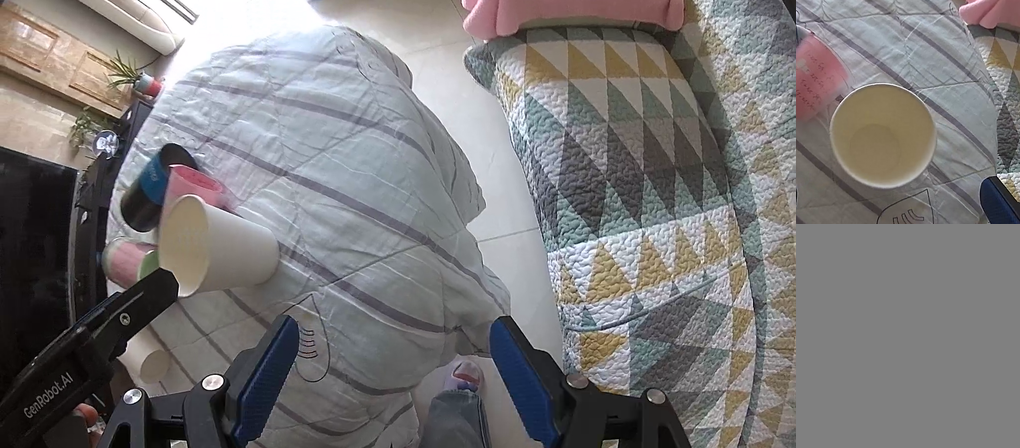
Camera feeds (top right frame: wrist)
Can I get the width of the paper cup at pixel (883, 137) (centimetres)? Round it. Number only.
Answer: 7
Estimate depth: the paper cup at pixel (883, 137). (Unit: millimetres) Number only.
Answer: 240
